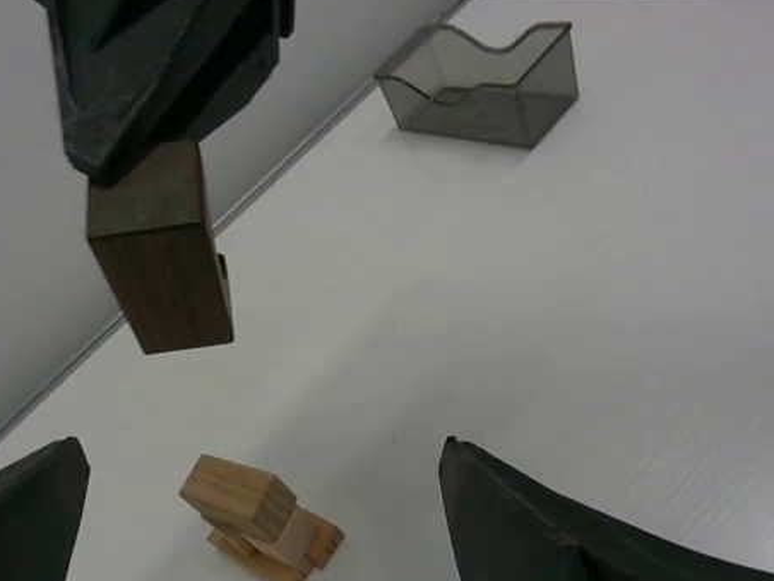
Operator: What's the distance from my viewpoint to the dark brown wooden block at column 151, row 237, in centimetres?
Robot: 16.5 centimetres
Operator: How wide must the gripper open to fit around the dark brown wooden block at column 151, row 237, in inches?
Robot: 1.2 inches
